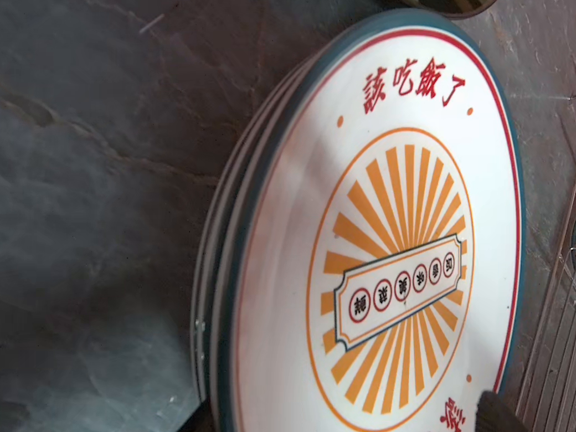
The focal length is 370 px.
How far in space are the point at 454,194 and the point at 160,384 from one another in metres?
0.151

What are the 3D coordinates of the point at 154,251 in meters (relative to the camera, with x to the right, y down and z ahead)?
(-0.040, 0.010, 0.125)

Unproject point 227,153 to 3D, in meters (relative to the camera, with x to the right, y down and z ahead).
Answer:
(-0.020, -0.020, 0.135)

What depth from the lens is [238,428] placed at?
10.2cm

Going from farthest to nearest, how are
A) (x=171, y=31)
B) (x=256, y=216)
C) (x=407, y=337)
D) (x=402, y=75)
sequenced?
(x=407, y=337), (x=402, y=75), (x=171, y=31), (x=256, y=216)

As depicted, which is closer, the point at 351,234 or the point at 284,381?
the point at 284,381

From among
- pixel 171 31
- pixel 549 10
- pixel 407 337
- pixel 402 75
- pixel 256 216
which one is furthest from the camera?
pixel 549 10

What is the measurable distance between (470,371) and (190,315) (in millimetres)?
154

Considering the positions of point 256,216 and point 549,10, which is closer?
point 256,216

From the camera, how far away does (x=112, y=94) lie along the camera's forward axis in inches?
4.54

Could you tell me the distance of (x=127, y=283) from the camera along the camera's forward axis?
0.400 ft

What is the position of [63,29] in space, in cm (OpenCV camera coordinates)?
(-5.8, -4.6, 10.9)

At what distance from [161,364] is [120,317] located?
0.020 metres

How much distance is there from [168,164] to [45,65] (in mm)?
37

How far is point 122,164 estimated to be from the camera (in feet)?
0.388

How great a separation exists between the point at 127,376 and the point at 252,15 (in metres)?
0.118

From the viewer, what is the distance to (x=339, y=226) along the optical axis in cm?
14.1

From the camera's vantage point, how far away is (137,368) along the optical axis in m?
0.126

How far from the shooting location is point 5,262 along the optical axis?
0.107 meters

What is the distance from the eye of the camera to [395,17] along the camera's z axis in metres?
0.131

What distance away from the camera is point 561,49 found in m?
0.302

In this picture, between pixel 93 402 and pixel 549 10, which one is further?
pixel 549 10

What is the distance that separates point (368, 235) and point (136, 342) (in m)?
0.088
